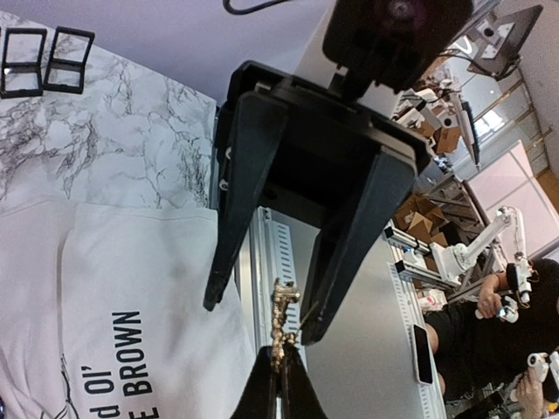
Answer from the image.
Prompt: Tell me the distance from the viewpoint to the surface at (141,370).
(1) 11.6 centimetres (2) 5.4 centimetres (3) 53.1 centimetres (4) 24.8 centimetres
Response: 4

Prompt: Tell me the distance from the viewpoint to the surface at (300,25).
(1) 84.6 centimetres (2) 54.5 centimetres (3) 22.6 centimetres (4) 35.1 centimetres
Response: 2

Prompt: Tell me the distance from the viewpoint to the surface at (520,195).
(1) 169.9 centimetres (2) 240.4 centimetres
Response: 2

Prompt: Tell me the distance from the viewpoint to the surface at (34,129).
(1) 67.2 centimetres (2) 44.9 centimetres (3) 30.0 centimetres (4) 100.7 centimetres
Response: 3

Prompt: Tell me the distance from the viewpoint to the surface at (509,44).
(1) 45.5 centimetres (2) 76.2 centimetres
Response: 1

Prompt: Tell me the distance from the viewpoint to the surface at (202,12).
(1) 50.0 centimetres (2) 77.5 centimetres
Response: 1

